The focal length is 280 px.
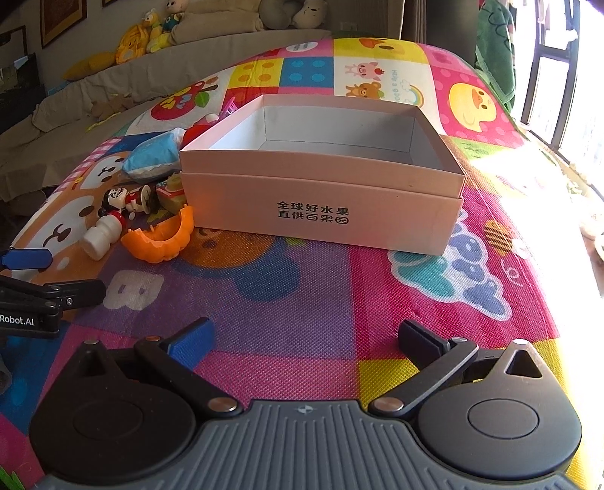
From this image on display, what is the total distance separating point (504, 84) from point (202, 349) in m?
1.620

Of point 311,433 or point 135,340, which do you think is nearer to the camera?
point 311,433

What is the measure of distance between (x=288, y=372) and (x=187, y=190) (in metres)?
0.148

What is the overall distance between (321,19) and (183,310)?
1369mm

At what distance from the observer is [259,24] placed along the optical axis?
3.080 feet

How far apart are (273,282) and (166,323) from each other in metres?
0.075

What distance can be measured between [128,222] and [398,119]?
0.324 meters

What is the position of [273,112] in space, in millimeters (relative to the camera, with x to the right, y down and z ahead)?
(-41, -182, 326)

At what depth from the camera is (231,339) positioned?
0.493 ft

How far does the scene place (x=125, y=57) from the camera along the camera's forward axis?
1.099 metres

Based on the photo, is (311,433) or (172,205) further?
(172,205)

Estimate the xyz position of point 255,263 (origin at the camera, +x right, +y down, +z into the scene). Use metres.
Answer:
(-0.035, 0.006, 0.194)

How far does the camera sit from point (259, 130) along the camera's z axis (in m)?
0.326

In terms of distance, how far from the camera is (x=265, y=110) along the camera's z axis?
1.064ft

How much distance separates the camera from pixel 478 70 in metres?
1.034

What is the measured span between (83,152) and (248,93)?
30.01 inches

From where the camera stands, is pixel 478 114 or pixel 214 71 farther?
pixel 214 71

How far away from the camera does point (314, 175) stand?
0.563ft

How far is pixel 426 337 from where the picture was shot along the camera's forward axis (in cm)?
10.5

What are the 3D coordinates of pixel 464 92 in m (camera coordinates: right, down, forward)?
(0.327, -0.334, 0.438)

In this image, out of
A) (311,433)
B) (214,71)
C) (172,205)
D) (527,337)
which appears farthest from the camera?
(214,71)

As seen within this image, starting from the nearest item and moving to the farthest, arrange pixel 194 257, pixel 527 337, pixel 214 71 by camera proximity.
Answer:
pixel 527 337 → pixel 194 257 → pixel 214 71

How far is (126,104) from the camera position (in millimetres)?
1102
